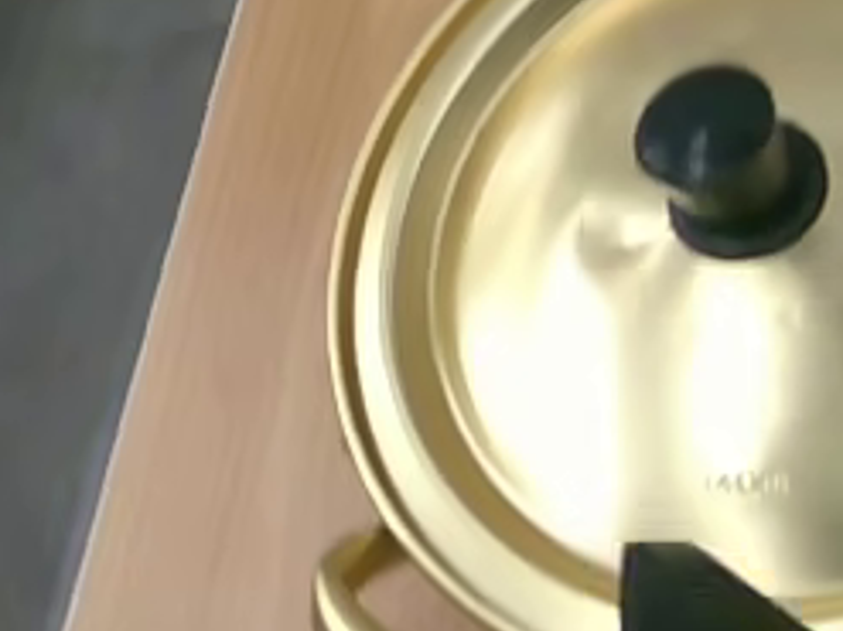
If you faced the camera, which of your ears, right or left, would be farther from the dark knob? right
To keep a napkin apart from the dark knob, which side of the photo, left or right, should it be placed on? left
